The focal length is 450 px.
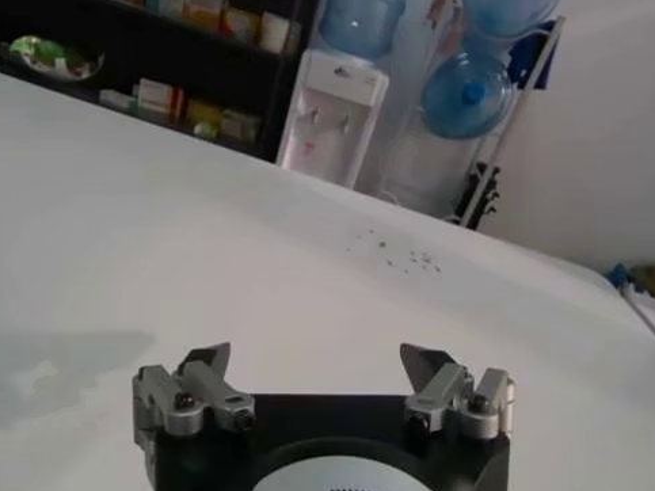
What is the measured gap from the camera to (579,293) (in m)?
0.601

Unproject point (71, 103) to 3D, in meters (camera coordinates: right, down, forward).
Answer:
(-0.385, -0.213, 0.647)

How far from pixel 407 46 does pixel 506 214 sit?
2.704ft

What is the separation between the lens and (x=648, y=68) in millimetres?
1672

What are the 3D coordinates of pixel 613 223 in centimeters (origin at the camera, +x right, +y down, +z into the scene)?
(117.0, -9.1, 192.0)

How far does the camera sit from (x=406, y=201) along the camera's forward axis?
197.1 cm

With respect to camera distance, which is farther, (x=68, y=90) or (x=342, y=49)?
(x=68, y=90)

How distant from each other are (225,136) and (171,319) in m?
1.580

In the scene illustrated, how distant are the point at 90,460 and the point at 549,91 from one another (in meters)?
1.921

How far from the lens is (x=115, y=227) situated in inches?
15.93

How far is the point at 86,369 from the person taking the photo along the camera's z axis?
0.861 ft

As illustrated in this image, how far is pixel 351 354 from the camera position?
0.354 m

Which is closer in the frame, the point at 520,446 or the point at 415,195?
the point at 520,446

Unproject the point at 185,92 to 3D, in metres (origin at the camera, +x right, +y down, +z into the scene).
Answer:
(-0.602, -0.643, 1.860)

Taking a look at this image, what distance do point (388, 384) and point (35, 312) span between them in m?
0.254

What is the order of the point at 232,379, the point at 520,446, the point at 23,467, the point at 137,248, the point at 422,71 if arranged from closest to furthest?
1. the point at 23,467
2. the point at 232,379
3. the point at 520,446
4. the point at 137,248
5. the point at 422,71

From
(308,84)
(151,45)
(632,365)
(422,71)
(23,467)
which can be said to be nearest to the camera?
(23,467)

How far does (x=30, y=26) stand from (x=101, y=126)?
5.770ft

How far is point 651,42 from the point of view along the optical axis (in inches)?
64.54

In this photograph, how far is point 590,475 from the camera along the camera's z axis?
32.3 cm

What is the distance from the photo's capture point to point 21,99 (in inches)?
23.83

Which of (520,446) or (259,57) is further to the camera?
(259,57)

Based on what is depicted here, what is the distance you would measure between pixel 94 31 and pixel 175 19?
502 mm
